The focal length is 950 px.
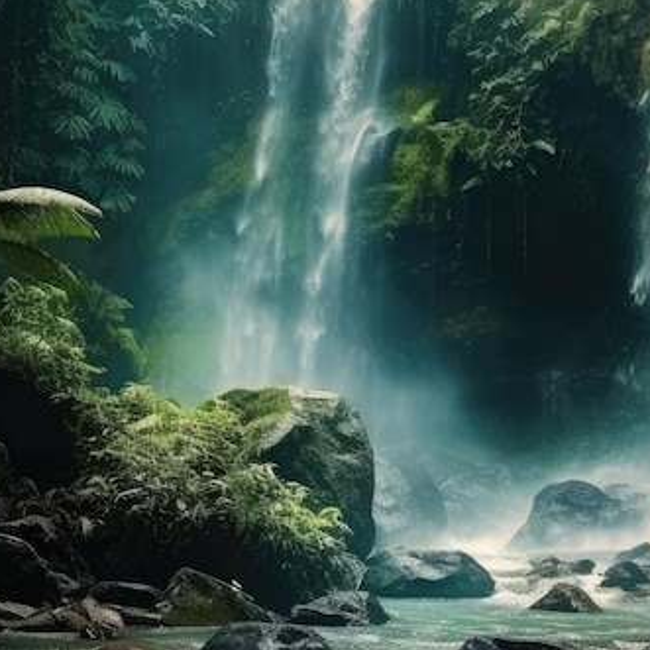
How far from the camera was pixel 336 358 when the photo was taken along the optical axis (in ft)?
70.0

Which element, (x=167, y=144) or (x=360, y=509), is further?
(x=167, y=144)

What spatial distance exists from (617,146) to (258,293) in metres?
8.53

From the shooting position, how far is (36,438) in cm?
1176

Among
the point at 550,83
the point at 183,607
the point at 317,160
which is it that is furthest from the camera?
the point at 317,160

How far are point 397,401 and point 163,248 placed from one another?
645cm

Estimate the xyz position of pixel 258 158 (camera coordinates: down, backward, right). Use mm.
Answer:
(-3900, -22190, -1540)

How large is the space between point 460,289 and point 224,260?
18.0ft

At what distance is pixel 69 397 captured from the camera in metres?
12.0

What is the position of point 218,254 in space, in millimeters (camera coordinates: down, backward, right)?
(-1628, -21932, -2404)

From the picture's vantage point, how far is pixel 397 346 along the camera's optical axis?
21590 millimetres

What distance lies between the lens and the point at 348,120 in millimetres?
21412

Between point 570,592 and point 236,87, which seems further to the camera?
point 236,87

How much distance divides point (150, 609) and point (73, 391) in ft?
11.2

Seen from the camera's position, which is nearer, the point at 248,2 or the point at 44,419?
the point at 44,419

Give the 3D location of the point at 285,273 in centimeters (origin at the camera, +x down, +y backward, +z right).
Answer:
(-115, -2140, -86)

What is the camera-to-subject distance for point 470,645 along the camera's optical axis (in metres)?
6.38

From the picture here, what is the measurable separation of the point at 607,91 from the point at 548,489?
8.04 meters

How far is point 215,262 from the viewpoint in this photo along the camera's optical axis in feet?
72.1

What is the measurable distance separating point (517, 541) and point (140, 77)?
1290 centimetres

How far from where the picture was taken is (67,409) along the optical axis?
12046 millimetres

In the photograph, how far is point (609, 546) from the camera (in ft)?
58.6

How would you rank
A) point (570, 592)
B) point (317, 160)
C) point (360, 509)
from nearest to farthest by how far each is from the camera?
point (570, 592)
point (360, 509)
point (317, 160)
